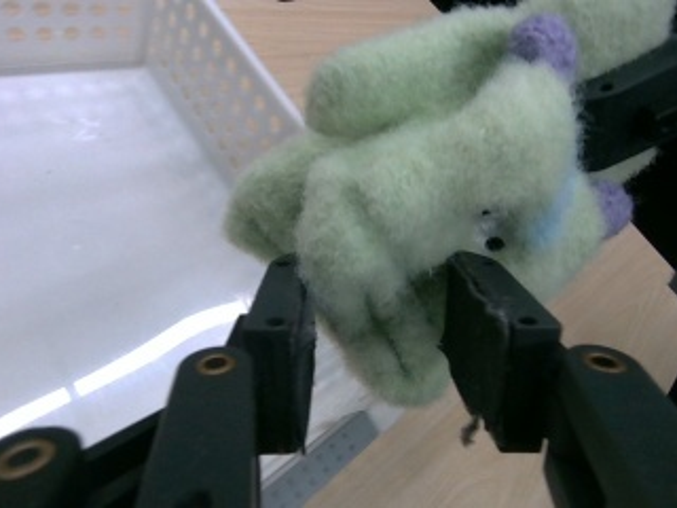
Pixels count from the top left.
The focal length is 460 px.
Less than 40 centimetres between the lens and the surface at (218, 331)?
yes

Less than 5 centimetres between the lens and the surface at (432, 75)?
no

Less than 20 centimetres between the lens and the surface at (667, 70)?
yes

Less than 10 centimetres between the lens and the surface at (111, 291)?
no

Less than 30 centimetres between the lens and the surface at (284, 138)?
yes

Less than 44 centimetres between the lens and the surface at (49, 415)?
yes

